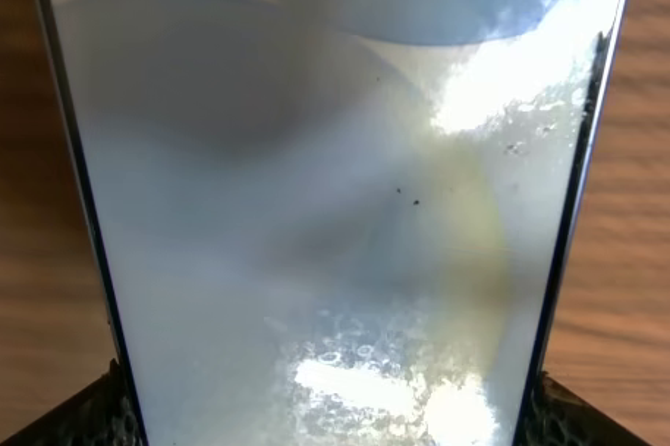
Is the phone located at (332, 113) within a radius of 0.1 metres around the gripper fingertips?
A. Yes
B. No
A
